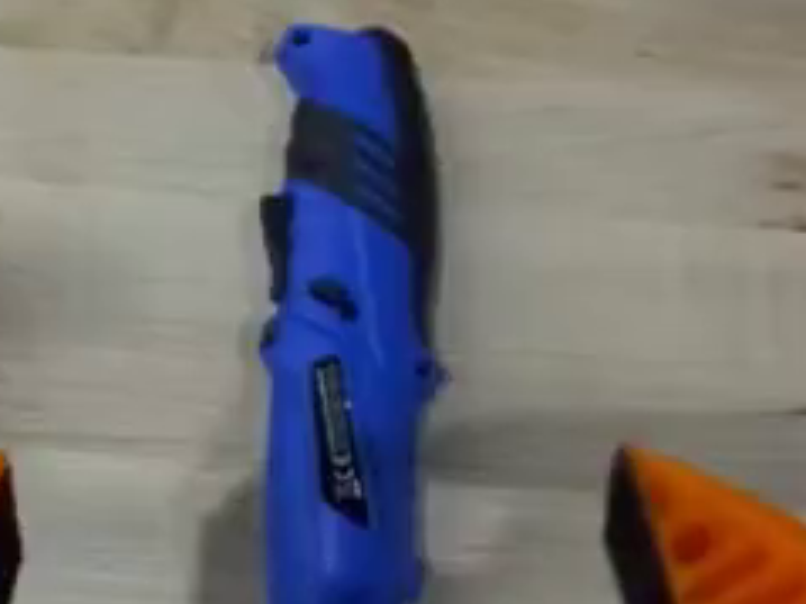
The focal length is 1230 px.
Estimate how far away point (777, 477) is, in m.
0.40
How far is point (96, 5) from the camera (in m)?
0.43
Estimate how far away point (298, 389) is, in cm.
37.3
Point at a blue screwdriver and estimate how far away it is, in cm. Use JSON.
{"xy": [345, 366], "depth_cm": 37.1}
